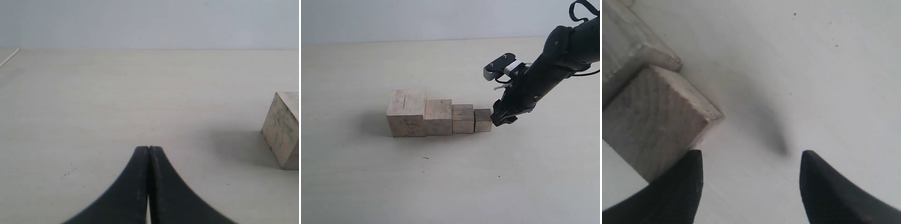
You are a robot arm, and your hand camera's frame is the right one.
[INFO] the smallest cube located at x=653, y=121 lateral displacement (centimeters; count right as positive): -4
